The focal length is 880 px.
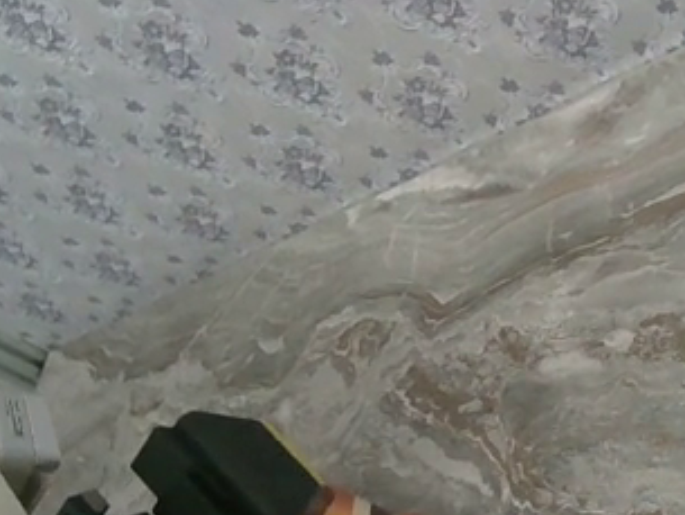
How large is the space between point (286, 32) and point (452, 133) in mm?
134

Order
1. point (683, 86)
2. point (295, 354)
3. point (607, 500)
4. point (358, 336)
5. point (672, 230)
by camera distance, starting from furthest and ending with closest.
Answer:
point (295, 354) > point (358, 336) > point (683, 86) > point (672, 230) > point (607, 500)

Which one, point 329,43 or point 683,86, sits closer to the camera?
point 683,86

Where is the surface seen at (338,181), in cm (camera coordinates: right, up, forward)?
(-0.1, 5.8, 69.3)

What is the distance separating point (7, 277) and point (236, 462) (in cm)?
60.7

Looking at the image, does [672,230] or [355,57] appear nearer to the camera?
[672,230]

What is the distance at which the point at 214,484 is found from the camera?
1.005 ft

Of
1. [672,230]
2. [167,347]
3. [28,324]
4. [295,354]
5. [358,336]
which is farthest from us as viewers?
[28,324]

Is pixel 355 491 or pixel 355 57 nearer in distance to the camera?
pixel 355 491

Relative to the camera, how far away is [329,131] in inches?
25.77

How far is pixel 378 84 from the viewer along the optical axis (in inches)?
24.17

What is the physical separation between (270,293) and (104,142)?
0.540 feet

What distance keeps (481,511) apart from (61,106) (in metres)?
0.430

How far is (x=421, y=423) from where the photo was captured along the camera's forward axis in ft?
1.638

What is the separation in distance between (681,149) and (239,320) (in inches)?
14.48

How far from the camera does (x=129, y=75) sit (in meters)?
0.643

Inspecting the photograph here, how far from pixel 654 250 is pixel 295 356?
0.273 m

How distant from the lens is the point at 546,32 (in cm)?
55.8

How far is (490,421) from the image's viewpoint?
46.3 cm

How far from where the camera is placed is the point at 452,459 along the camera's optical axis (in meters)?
0.467

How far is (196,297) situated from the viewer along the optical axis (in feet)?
2.516

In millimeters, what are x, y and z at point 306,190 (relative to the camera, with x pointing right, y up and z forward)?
(-26, 51, 705)

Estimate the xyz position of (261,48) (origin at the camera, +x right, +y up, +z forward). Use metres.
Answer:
(-0.050, 0.136, 0.607)
